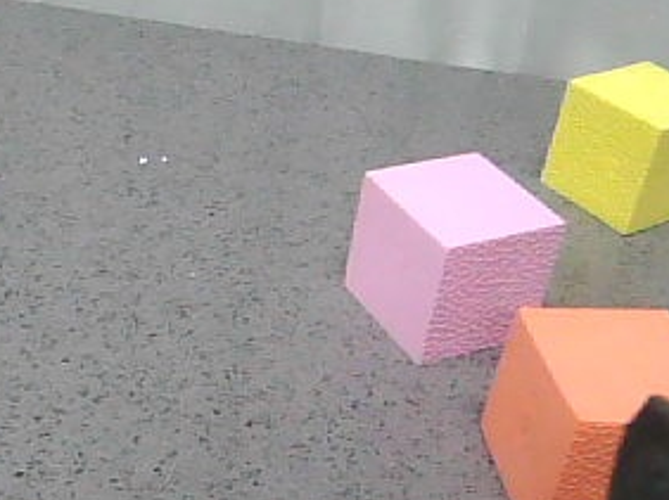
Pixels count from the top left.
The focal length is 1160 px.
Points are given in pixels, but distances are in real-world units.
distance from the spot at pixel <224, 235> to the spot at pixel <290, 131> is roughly 12 cm
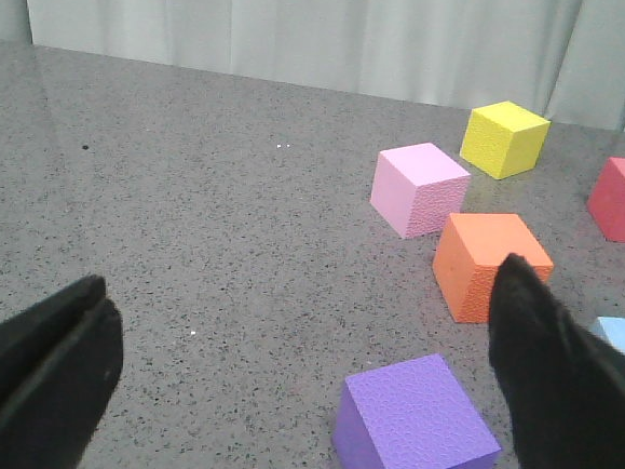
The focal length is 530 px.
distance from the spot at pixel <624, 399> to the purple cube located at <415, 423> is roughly 22 cm
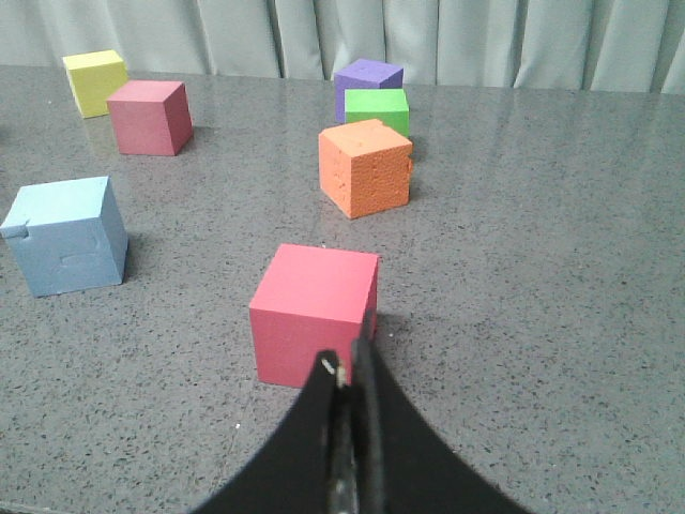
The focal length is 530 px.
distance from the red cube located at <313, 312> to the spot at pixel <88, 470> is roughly 14 cm
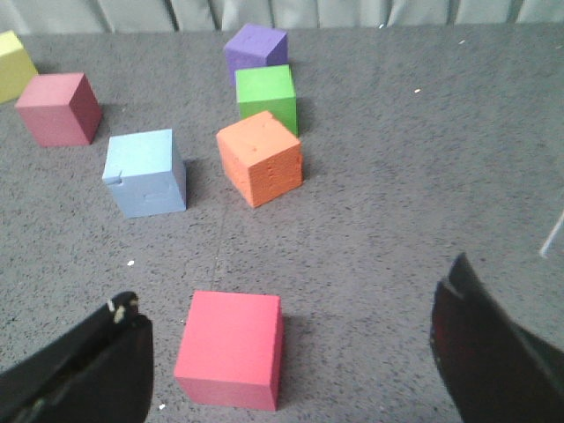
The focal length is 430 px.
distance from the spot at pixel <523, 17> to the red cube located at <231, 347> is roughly 64 cm
